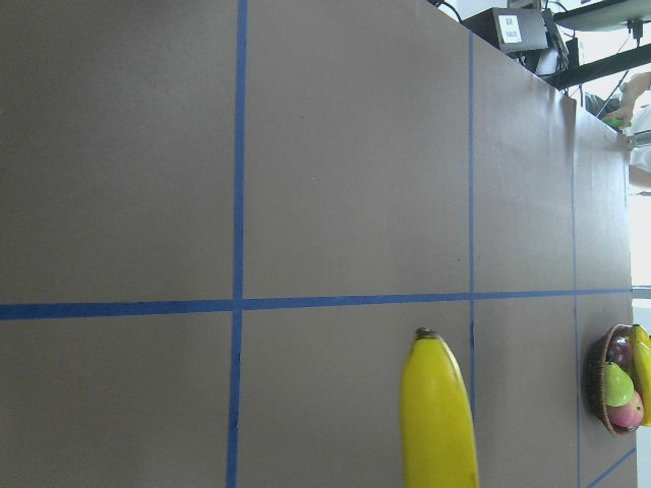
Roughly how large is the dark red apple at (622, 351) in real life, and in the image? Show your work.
Physical span ≈ 5.5 cm
Endpoints: (608, 345), (632, 356)
Span in pixels = √((632 - 608)² + (356 - 345)²) = 26 px
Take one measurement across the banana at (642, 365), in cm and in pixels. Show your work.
Physical span ≈ 20.3 cm
Endpoints: (639, 325), (647, 425)
Span in pixels = √((647 - 639)² + (425 - 325)²) = 100 px
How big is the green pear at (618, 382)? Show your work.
Physical span ≈ 7.7 cm
Endpoints: (618, 366), (618, 406)
Span in pixels = 406 - 366 = 40 px
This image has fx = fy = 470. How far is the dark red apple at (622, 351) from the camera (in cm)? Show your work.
Distance = focal length × physical span / span in pixels = 470 × 5.5 / 26 = 99.4 cm
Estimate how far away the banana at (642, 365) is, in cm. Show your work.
Distance = focal length × physical span / span in pixels = 470 × 20.3 / 100 = 95.4 cm
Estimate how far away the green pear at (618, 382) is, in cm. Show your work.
Distance = focal length × physical span / span in pixels = 470 × 7.7 / 40 = 90.5 cm
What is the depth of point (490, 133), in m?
0.739
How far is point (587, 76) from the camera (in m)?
1.061
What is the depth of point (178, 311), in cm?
37.7
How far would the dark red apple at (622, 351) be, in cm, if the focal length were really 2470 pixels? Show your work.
Distance = focal length × physical span / span in pixels = 2470 × 5.5 / 26 = 522.5 cm
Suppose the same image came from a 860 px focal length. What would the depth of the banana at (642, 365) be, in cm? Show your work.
Distance = focal length × physical span / span in pixels = 860 × 20.3 / 100 = 174.6 cm
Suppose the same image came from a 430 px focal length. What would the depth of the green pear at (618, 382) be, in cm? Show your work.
Distance = focal length × physical span / span in pixels = 430 × 7.7 / 40 = 82.8 cm
